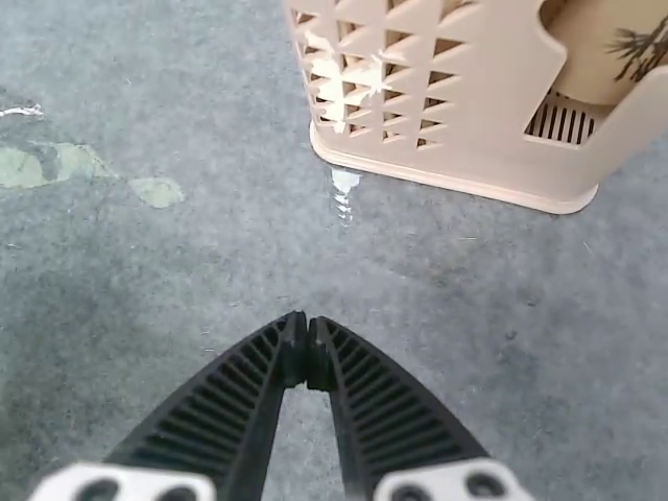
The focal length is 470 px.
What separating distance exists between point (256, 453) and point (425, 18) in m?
0.12

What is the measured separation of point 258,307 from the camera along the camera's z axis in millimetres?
223

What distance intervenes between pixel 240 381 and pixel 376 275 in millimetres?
128

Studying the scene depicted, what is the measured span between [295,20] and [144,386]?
16.9 cm

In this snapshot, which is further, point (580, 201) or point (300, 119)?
point (300, 119)

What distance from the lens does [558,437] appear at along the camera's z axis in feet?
0.65

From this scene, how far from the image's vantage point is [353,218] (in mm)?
232

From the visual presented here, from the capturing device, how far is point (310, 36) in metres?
0.15

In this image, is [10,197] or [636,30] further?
[10,197]

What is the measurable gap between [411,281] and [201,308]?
0.330 ft

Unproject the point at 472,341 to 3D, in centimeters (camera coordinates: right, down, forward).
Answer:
(5.7, 4.1, 21.2)

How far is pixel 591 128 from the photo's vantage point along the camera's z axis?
0.17 meters

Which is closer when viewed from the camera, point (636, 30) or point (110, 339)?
point (636, 30)

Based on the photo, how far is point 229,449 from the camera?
8.4cm

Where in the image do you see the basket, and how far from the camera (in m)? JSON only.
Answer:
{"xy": [470, 116], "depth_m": 0.172}

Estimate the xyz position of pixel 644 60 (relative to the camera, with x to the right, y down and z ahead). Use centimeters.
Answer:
(8.3, -5.3, 13.1)

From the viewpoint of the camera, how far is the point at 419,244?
22.6cm

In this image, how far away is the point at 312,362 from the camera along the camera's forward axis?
12.4cm
